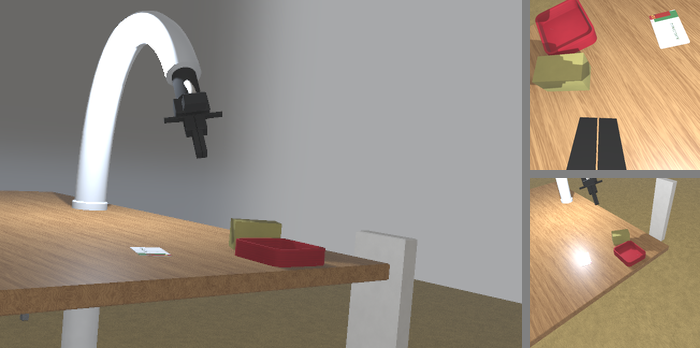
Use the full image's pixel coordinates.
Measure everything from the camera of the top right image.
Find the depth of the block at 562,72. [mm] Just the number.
235
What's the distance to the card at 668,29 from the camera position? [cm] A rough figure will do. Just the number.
30
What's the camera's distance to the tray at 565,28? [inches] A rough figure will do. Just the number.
13
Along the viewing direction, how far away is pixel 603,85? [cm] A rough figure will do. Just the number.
28
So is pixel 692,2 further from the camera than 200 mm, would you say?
Yes.
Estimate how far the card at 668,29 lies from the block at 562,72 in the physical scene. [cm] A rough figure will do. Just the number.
22
